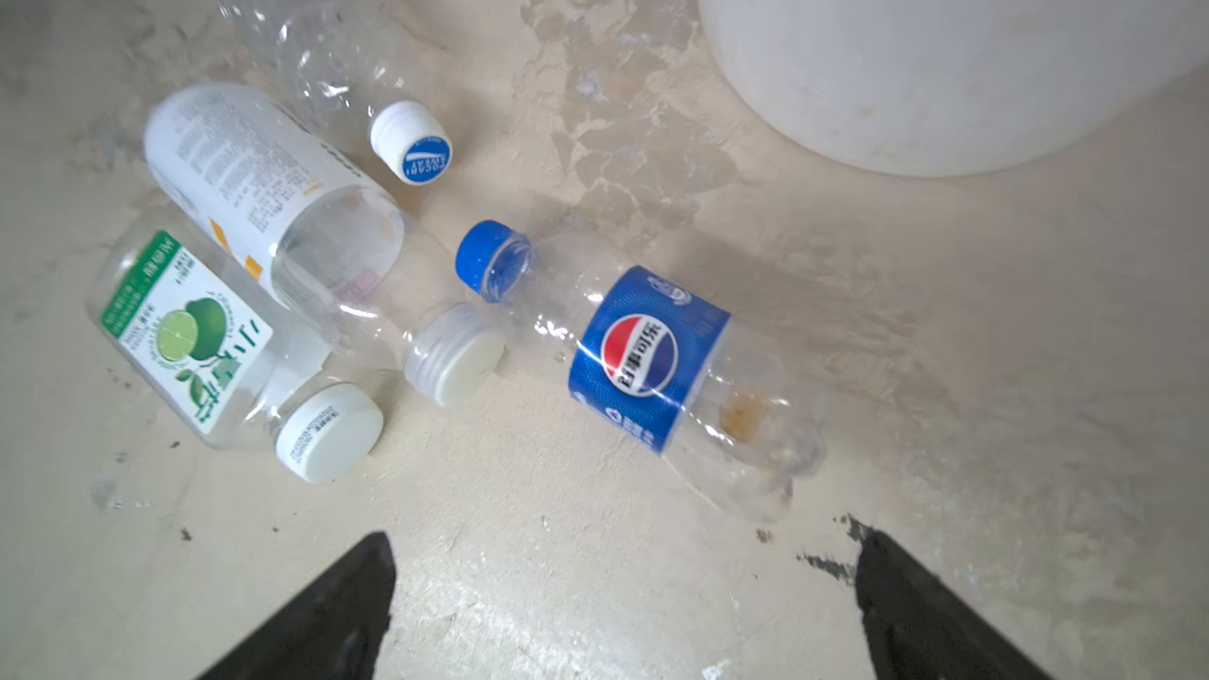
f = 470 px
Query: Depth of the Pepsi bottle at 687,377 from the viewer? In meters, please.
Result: approximately 0.157 meters
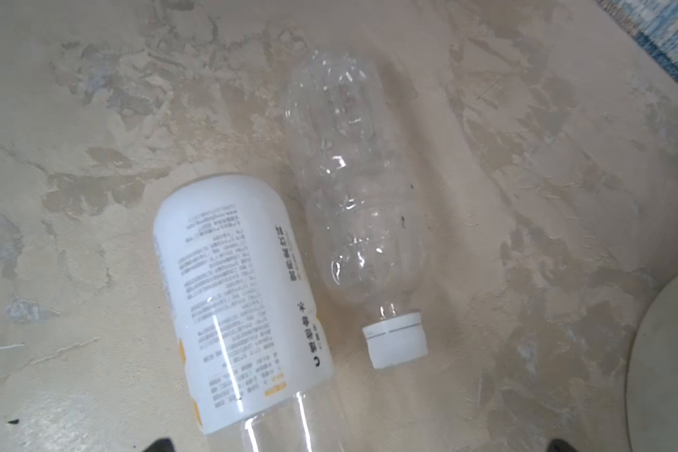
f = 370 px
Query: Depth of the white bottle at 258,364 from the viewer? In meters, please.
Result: approximately 0.153 meters
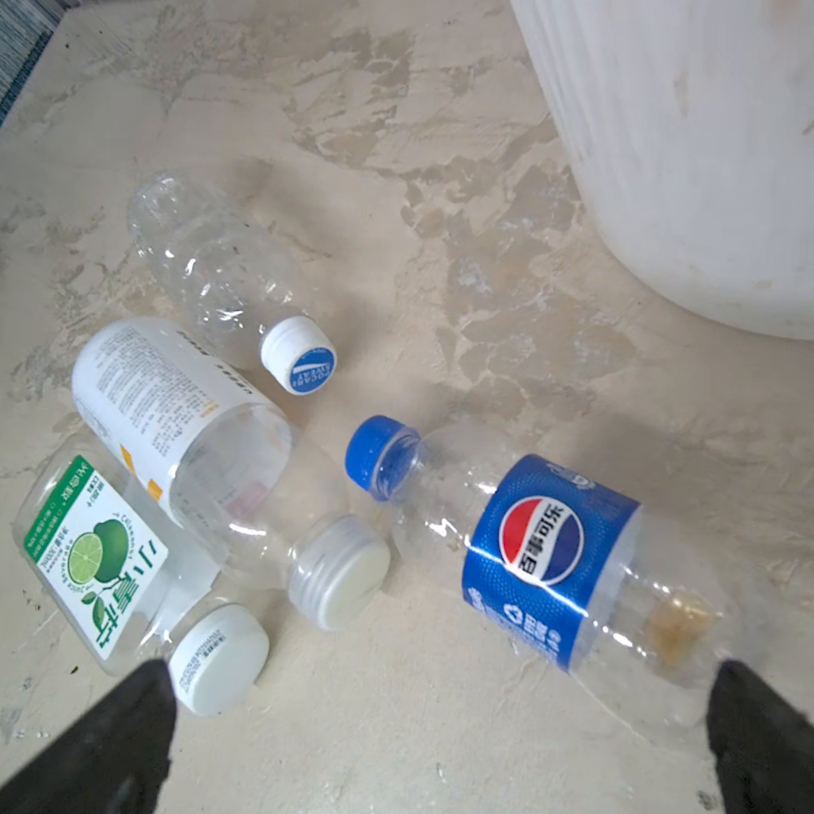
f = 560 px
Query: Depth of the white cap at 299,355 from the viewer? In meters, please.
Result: approximately 0.262 meters
